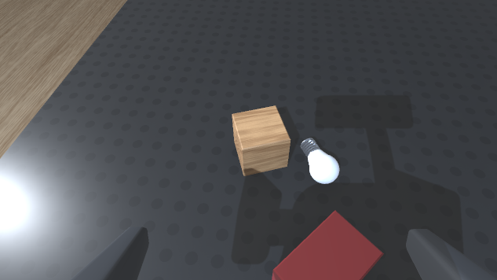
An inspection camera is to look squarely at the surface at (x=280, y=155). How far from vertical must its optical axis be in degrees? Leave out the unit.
90
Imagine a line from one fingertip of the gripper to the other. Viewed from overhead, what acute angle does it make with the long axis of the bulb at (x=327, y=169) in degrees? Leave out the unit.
68
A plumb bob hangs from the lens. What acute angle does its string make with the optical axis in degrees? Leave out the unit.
38
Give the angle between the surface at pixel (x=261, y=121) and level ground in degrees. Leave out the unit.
0
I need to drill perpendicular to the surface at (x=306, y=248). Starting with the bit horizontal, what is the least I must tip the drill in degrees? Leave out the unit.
90
